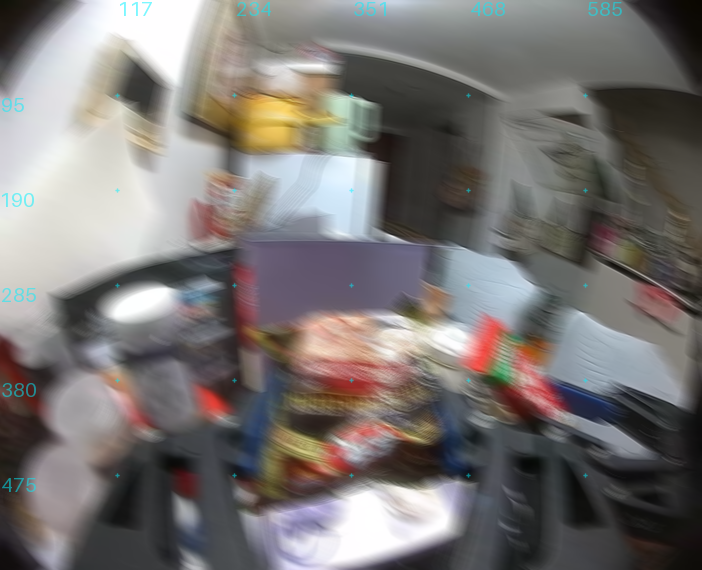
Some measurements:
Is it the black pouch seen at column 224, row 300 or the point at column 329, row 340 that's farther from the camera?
The black pouch seen at column 224, row 300
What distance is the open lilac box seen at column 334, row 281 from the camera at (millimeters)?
304 mm
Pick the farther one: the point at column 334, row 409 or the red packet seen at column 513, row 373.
The red packet seen at column 513, row 373
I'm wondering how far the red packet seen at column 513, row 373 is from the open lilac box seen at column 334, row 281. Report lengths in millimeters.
223 mm
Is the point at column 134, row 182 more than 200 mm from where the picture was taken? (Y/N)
Y
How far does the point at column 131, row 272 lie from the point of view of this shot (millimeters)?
201 mm
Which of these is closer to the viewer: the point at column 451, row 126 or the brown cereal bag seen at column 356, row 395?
The brown cereal bag seen at column 356, row 395
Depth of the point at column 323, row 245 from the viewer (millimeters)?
290 mm
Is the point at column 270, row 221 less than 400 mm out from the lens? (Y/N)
N
